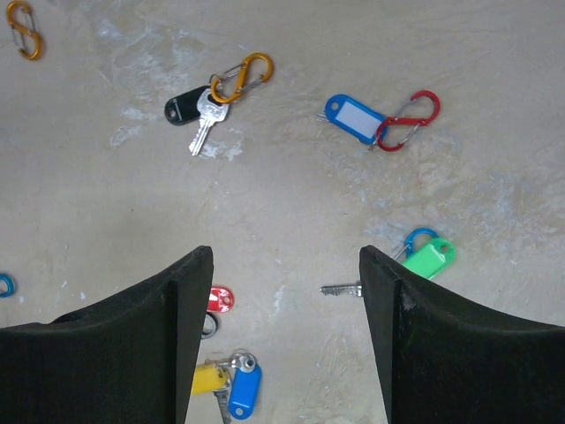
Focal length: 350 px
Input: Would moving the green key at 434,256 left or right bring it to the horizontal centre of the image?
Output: Left.
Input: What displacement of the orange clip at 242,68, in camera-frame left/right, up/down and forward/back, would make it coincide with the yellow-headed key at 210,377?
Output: Left 3.1 centimeters, down 25.0 centimeters, forward 3.2 centimeters.
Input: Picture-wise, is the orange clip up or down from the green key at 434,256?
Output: Up.
